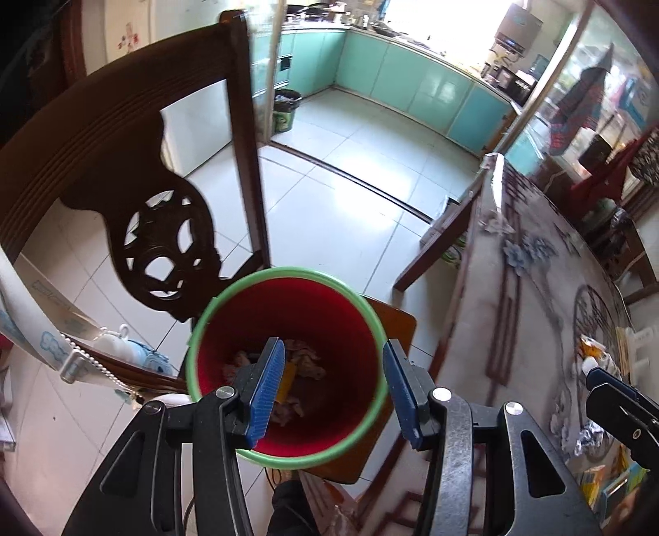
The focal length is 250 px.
Find the table and give the pixel. If something is missing from the image, reply "not visible". 536,309
Give a pixel on a crumpled wrapper, and its distance along the optical axis in meters. If something is missing from the image, reply "not visible". 308,364, 0.454m
